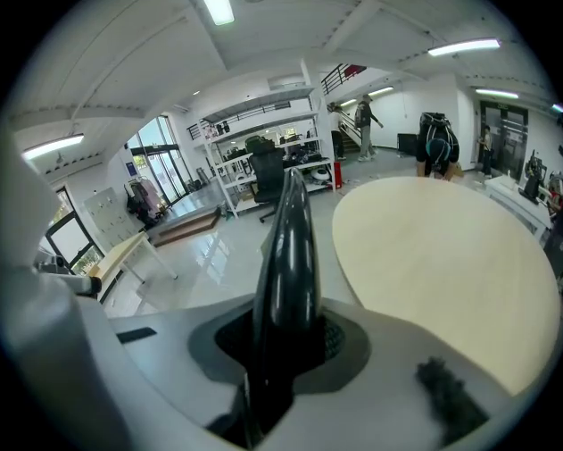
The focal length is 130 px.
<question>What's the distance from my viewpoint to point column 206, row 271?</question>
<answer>roughly 1505 millimeters</answer>
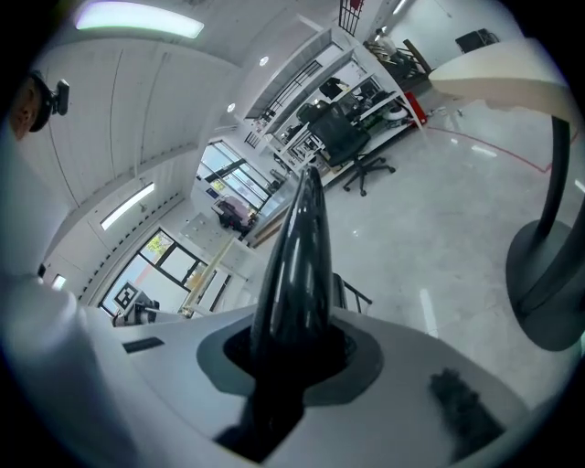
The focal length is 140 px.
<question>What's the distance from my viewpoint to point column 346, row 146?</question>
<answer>roughly 1365 millimeters</answer>
